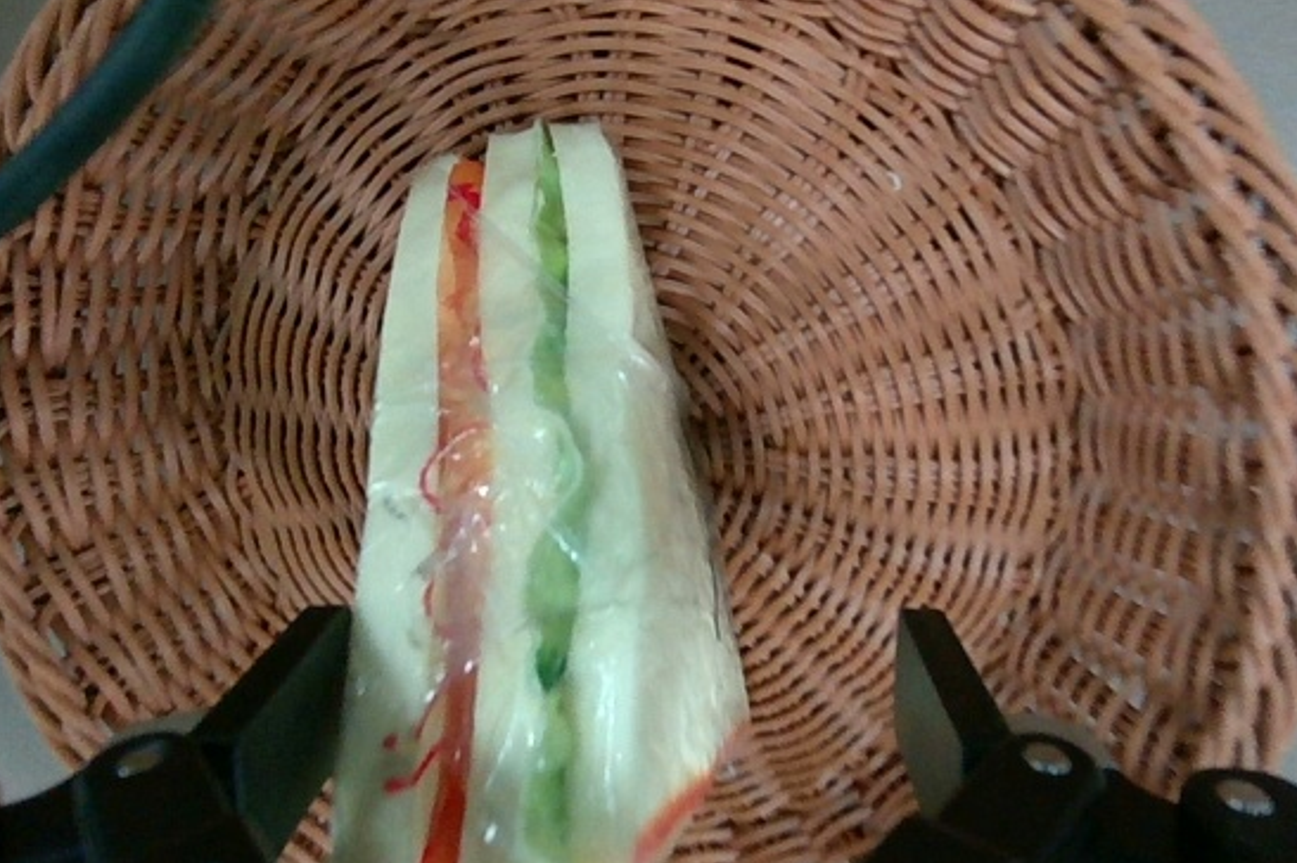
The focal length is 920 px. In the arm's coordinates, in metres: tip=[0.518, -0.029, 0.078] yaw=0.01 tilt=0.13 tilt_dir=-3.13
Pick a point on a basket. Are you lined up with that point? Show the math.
Basket: pixel (1049, 342)
Spot straight below the gripper: (633, 622)
Offset right in the image ~ 0.085 m
Offset up in the image ~ 0.040 m
Image right, in the arm's axes = (cos(yaw), sin(yaw)) = (cos(0.01), sin(0.01)) = (1.000, 0.010)
Image up, in the arm's axes = (-sin(yaw), cos(yaw)) = (-0.010, 1.000)
Move = offset right * image right + offset up * image up = 0.085 * (1.000, 0.010) + 0.040 * (-0.010, 1.000) = (0.085, 0.041) m
New position = tip + move = (0.518, -0.029) + (0.085, 0.041) = (0.603, 0.012) m
Distance to move = sqrt(0.085**2 + 0.041**2) = 0.094 m
Lined up (within 0.02 m)? 0.094 >= 0.02, so no
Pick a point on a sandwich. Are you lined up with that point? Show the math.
Sandwich: pixel (541, 577)
Spot straight below the gripper: (633, 622)
Offset right in the image ~ -0.010 m
Offset up in the image ~ 0.017 m
Image right, in the arm's axes = (cos(yaw), sin(yaw)) = (cos(0.01), sin(0.01)) = (1.000, 0.010)
Image up, in the arm's axes = (-sin(yaw), cos(yaw)) = (-0.010, 1.000)
Move = offset right * image right + offset up * image up = -0.010 * (1.000, 0.010) + 0.017 * (-0.010, 1.000) = (-0.010, 0.017) m
New position = tip + move = (0.518, -0.029) + (-0.010, 0.017) = (0.508, -0.012) m
Distance to move = sqrt((-0.010)**2 + 0.017**2) = 0.01972 m
Lined up (within 0.02 m)? 0.01972 < 0.02, so yes
